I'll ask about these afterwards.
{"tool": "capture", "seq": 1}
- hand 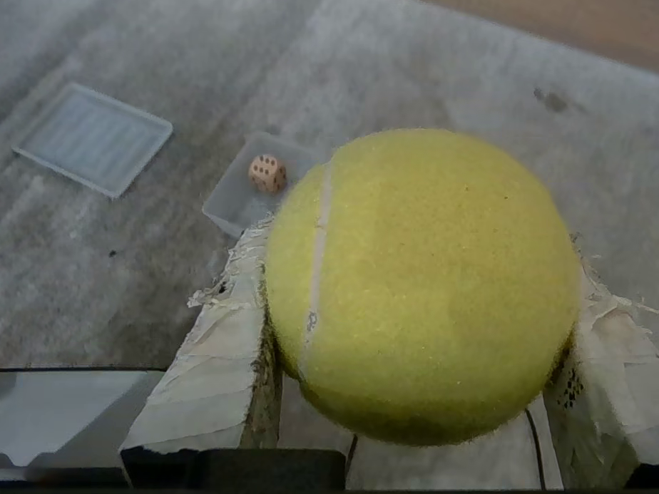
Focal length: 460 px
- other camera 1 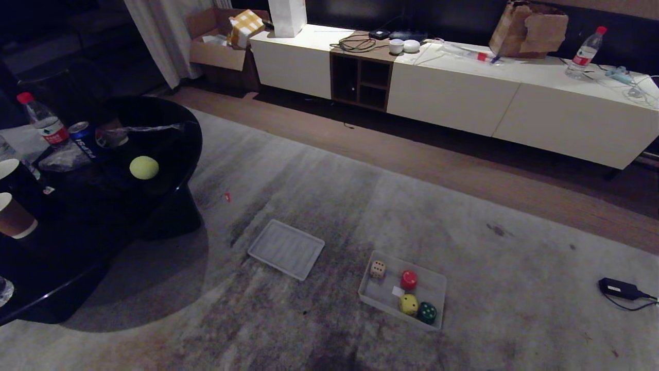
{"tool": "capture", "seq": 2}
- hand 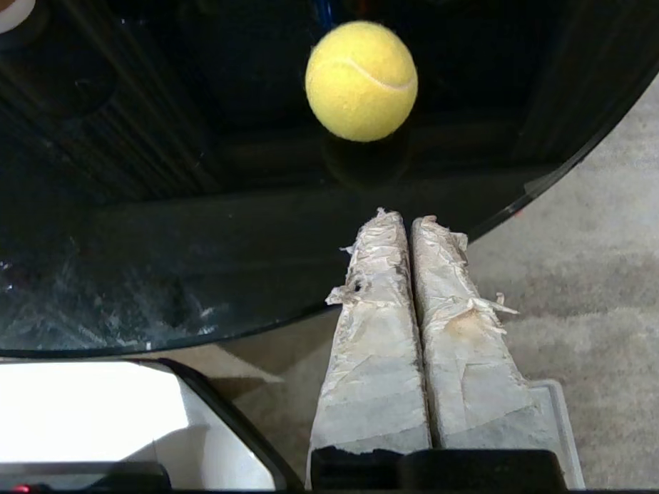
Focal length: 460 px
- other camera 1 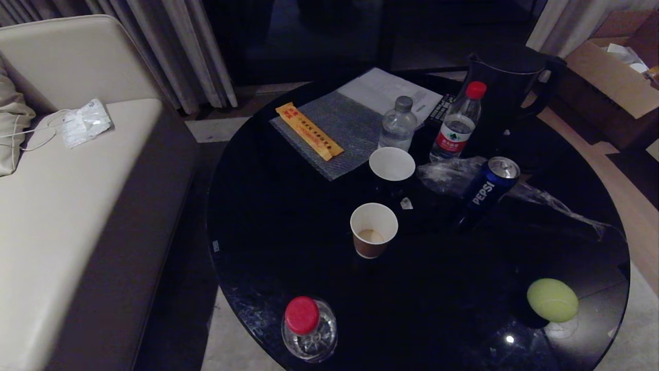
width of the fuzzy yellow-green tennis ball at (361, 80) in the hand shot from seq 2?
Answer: 64 millimeters or so.
